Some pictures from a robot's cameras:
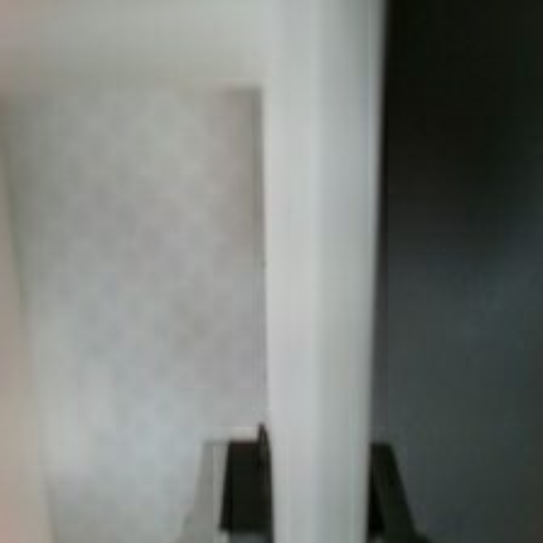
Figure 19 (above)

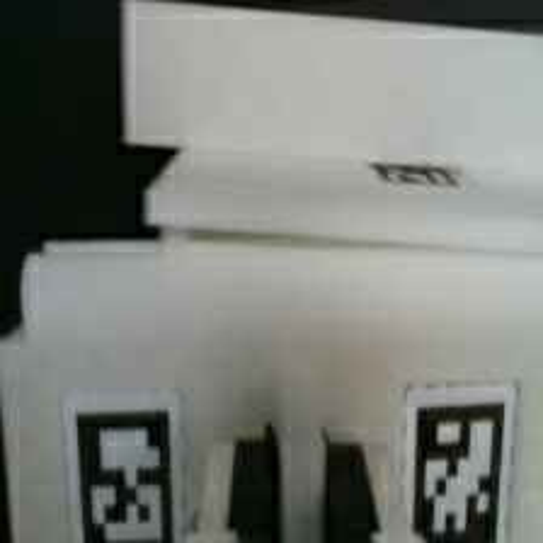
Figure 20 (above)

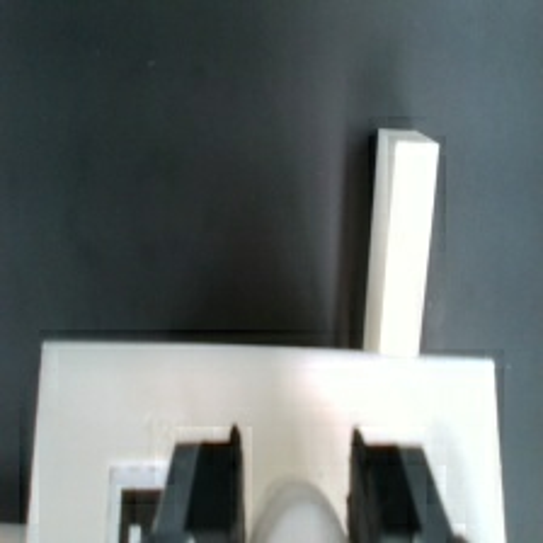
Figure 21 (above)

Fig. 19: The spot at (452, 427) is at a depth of 0.118 meters.
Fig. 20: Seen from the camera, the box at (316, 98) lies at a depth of 0.100 meters.
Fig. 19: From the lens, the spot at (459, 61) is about 0.095 meters away.
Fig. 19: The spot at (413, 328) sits 0.111 meters from the camera.
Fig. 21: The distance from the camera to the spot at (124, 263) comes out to 0.221 meters.
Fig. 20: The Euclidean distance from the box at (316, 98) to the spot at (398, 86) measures 0.022 meters.
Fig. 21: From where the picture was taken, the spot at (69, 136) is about 0.207 meters away.
